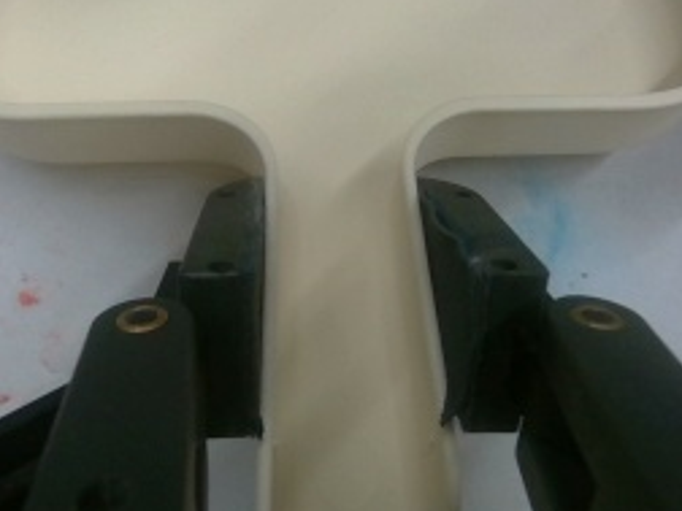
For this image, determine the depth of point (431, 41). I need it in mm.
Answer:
approx. 140 millimeters
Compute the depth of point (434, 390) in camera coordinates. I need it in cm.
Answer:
approx. 9.4 centimeters
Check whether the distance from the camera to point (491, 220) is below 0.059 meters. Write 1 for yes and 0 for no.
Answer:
0
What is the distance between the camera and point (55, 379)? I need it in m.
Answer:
approx. 0.115 meters
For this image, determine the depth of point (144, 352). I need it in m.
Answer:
approx. 0.067 meters
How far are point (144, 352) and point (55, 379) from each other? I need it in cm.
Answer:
approx. 6.1 centimeters
